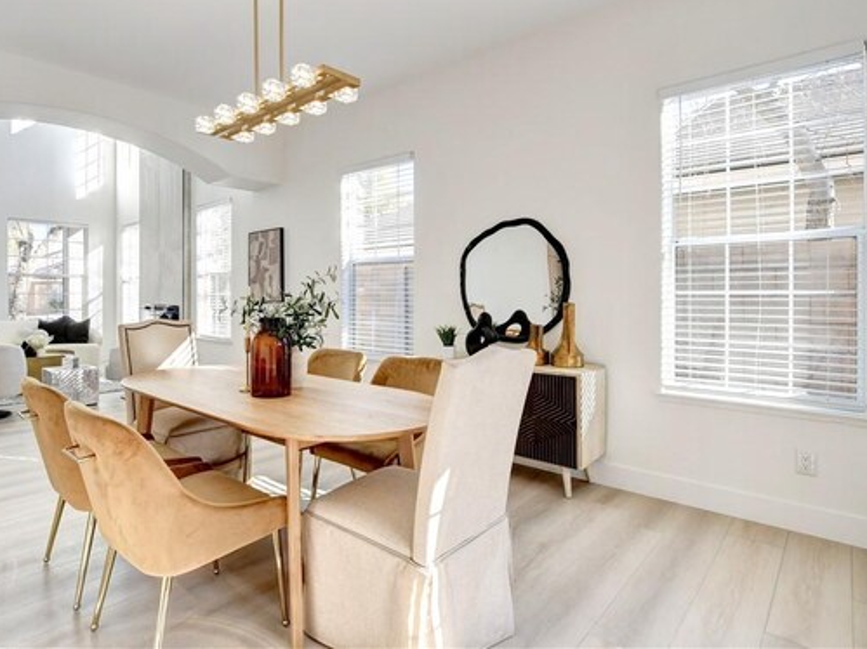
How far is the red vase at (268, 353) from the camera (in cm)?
236.5
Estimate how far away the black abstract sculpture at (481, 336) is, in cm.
357.3
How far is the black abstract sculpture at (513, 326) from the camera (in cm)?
359.7
